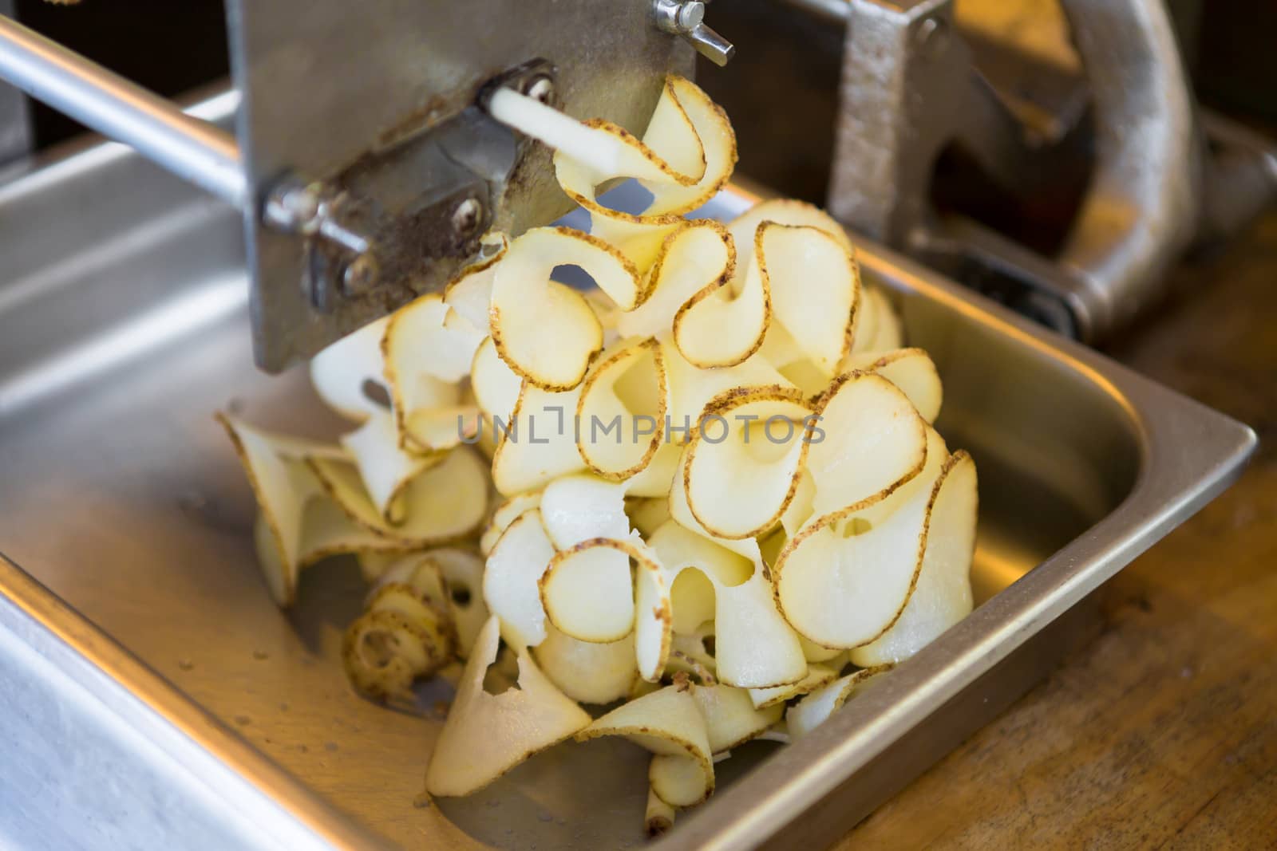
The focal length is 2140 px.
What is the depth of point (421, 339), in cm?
76.4
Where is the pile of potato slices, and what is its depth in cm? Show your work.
Position in the image: (630, 474)
Opposite edges: (262, 567), (936, 393)
Apparent size = sqrt((936 - 262)^2 + (567 - 393)^2) = 696 px
True size: about 23.0 cm
Distance from the camera = focal length * true size / apparent size = 2140 * 23.0 / 696 = 70.7 cm
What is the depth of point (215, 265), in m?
0.935
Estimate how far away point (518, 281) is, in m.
0.662
